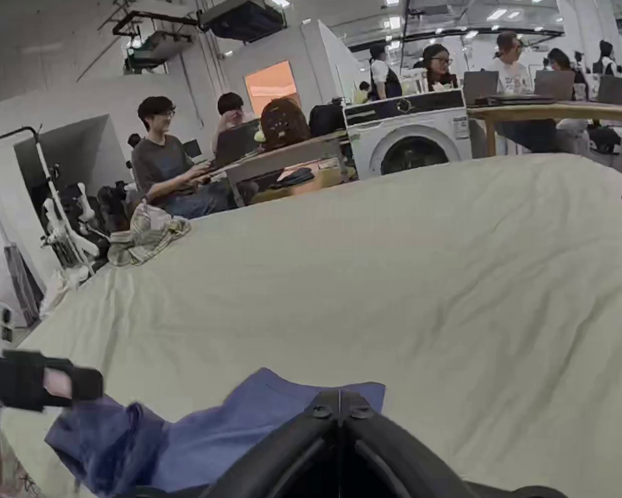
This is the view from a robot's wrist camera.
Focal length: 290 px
What is the Euclidean distance between the surface at (250, 262) and the surface at (292, 181)? Roughly is fine. Spell it out. Answer: One hundred sixty-one centimetres
How far from the camera would you say the surface at (118, 107) is? Roughly is fine. Spell it out. Answer: Four hundred thirteen centimetres
How far away does the surface at (113, 148) sit from the point where this was shot? Roughly is fine. Spell it out. Answer: Four hundred twenty-three centimetres
How far away does the surface at (574, 285) sit from the point where this was shot? Roughly is fine. Spell it out. Answer: Twenty-six centimetres
Is the surface at (250, 262) located more distant from the camera compared to the surface at (516, 461)? Reply YES or NO. Answer: YES
Tell me how far into the scene the surface at (331, 357) sits, measured from the camera. Roughly is fine. Spell it out. Answer: Thirty-one centimetres
camera to the surface at (292, 181) distance pls
Roughly is fine. Spell it out. Answer: Two hundred fourteen centimetres
How far would I have to move to get from the surface at (331, 357) to the surface at (118, 107) in a straight line? Roughly is fine. Spell it out. Answer: Five hundred ninety-two centimetres
